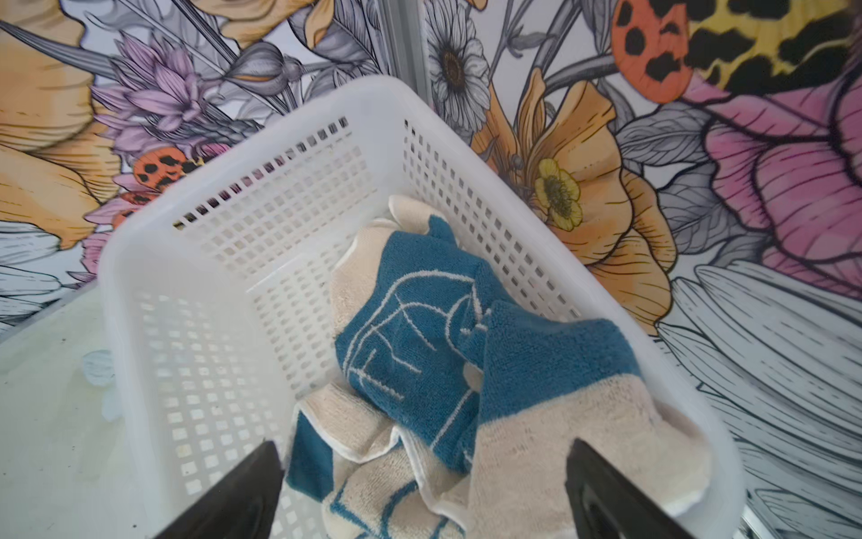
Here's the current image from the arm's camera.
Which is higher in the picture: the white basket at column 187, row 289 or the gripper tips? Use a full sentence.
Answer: The white basket at column 187, row 289 is higher in the picture.
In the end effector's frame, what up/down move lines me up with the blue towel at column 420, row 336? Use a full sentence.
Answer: The TCP, moving up or down in the gripper's own frame to center on the blue towel at column 420, row 336, needs to go 2.0 inches down.
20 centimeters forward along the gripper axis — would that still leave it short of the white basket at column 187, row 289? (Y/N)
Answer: N.
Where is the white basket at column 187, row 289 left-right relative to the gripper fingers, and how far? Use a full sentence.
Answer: With respect to the gripper tips, the lateral displacement of the white basket at column 187, row 289 is 7.6 inches to the left.
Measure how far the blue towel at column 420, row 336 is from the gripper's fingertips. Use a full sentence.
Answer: From the fingertips, the distance to the blue towel at column 420, row 336 comes to 5.5 inches.
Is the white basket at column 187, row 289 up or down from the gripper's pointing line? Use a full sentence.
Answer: In the tool frame, pointing straight at the white basket at column 187, row 289 requires the gripper to move down.
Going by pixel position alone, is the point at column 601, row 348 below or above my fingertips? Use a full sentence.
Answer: The point at column 601, row 348 appears above the fingertips in the picture.
